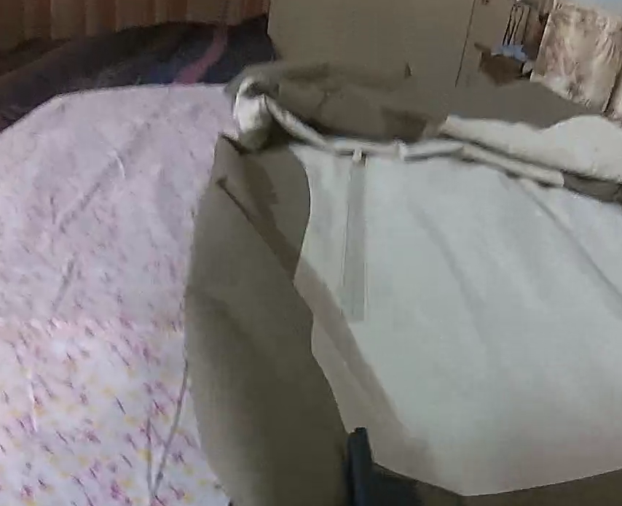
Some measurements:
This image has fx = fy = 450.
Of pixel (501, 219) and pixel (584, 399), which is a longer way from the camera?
pixel (501, 219)
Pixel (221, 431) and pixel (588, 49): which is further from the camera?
pixel (588, 49)
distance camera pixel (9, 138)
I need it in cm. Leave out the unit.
42.3
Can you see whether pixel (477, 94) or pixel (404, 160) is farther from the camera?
pixel (477, 94)
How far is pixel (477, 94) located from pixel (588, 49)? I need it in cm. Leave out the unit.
31.3
